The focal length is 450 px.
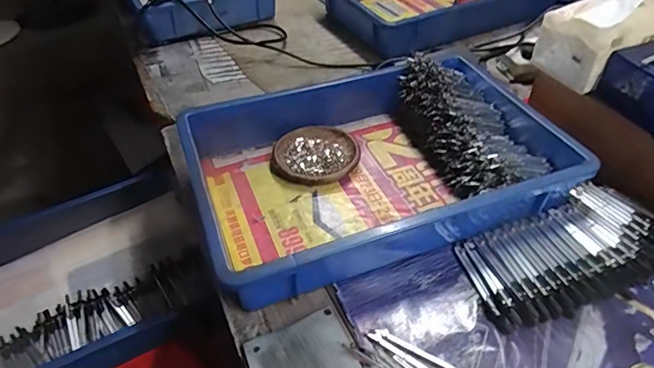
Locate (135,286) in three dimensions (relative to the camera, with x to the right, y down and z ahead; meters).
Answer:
(-0.281, 0.150, 0.663)

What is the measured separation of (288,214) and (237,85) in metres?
0.317

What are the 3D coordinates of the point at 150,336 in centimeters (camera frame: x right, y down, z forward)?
(-22.3, 19.3, 57.2)

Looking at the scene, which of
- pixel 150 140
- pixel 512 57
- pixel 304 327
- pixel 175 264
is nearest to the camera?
pixel 304 327

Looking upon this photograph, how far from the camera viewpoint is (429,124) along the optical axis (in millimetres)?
612

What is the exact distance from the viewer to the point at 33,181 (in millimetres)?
1440

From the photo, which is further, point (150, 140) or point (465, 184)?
point (150, 140)

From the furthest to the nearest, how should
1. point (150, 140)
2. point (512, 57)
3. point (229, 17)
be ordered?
1. point (150, 140)
2. point (229, 17)
3. point (512, 57)

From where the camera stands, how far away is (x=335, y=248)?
0.423m

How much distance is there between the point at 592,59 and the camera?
52.1 cm

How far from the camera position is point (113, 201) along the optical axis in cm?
72.4

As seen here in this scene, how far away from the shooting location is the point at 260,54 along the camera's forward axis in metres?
0.814

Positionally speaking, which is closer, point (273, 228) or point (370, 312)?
point (370, 312)

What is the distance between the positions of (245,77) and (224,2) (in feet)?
0.629

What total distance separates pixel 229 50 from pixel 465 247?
1.831 ft

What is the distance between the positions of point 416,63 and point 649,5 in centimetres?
27.3

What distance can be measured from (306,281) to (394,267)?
0.105 metres

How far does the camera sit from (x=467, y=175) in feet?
1.806

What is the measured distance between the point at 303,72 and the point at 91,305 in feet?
1.603

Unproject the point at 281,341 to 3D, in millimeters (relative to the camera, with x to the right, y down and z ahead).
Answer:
(-42, 148, 426)

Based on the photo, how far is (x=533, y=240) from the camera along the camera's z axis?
1.625 ft

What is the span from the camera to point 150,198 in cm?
75.2

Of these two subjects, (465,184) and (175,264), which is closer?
(465,184)
